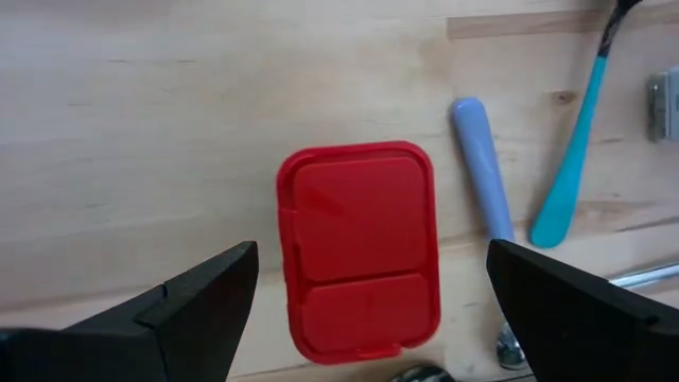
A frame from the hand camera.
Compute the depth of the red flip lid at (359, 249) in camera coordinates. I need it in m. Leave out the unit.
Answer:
0.101
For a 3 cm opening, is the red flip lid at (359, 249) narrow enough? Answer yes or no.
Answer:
no
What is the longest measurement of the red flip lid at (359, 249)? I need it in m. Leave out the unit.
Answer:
0.066
